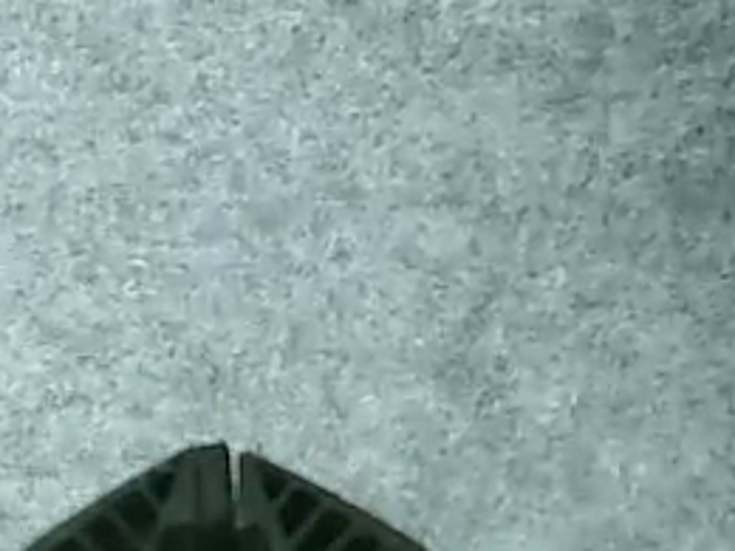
<question>What's the distance to the grey table cover @ (343, 7) from the camera position? I need it in cm. Roughly is fine.</question>
<answer>around 23 centimetres</answer>
<question>Would the surface at (122, 549) be farther from the viewpoint than the surface at (261, 397)?</question>
<answer>no</answer>
<question>So is the surface at (685, 120) further from the camera than 14 centimetres, would you say?</question>
<answer>yes</answer>
